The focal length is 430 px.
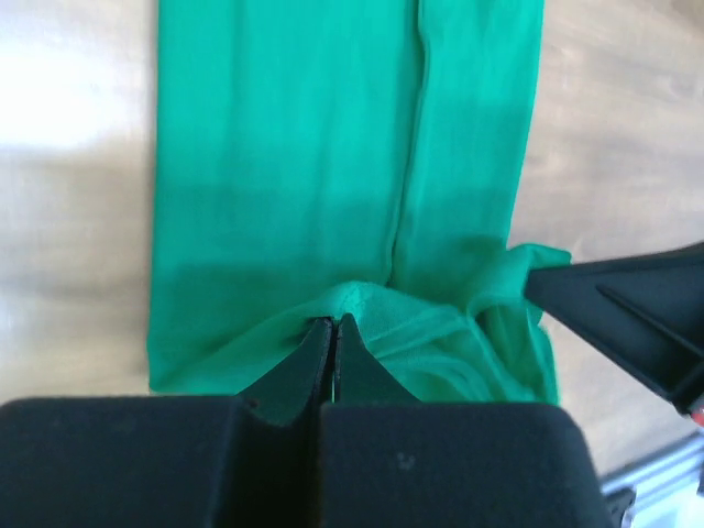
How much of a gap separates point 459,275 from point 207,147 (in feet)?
0.560

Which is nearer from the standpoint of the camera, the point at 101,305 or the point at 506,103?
the point at 101,305

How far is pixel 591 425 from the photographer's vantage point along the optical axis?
0.435m

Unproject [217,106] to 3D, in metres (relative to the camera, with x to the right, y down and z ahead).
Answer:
(-0.062, -0.074, 0.194)

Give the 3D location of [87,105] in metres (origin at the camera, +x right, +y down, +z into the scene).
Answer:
(-0.108, -0.066, 0.171)

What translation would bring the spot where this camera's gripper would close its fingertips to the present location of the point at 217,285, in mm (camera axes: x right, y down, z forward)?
(-61, -11, 62)

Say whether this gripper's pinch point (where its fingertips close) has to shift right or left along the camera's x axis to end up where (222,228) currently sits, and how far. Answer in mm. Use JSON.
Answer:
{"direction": "left", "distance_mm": 57}

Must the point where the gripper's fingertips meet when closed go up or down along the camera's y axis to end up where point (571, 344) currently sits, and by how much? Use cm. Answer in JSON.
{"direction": "down", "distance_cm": 4.9}

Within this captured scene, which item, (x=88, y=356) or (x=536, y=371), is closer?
(x=88, y=356)

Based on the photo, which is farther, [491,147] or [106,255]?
[491,147]

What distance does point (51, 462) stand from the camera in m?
0.031

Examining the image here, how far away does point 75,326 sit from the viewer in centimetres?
18.7

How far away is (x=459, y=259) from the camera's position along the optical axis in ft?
0.920

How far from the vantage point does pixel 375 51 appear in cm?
22.8

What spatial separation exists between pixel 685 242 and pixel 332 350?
19.14 inches

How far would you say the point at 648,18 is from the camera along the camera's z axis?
332 millimetres

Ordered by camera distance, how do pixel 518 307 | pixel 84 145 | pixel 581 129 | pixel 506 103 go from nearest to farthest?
pixel 84 145 → pixel 518 307 → pixel 506 103 → pixel 581 129

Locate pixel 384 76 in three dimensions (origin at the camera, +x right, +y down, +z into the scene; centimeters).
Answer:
(1.6, -10.5, 23.4)

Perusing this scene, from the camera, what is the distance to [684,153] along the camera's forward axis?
40.4 cm

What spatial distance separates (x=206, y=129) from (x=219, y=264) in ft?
0.207

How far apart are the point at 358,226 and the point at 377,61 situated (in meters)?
0.089

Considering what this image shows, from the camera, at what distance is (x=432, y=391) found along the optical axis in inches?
10.47

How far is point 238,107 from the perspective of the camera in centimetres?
19.9

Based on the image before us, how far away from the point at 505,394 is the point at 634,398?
30.9cm

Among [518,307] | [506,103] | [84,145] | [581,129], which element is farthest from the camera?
[581,129]

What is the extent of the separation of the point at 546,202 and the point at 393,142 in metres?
0.146

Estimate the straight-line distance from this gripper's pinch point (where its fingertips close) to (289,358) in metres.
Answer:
0.048
